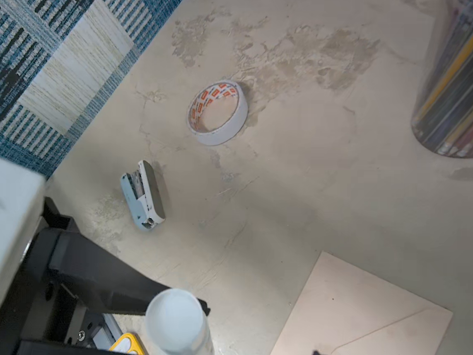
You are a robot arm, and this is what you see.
Q1. If this image loads line by line from the top down, which of the tape roll or the envelope appears on screen first?
A1. the tape roll

Q2. From the camera's viewpoint, on which side of the envelope is the tape roll not located: right or left?
A2. right

Q3. Which direction, left or right from the camera's perspective, does the tape roll travel if someone pushes it directly away from the envelope?
A3. left

Q4. Pulled directly away from the camera, would the tape roll lead the way ahead of the envelope?
A4. yes

Q5. Sorting items by how far they are from the camera, farthest first, does the envelope come after the tape roll?
A5. yes

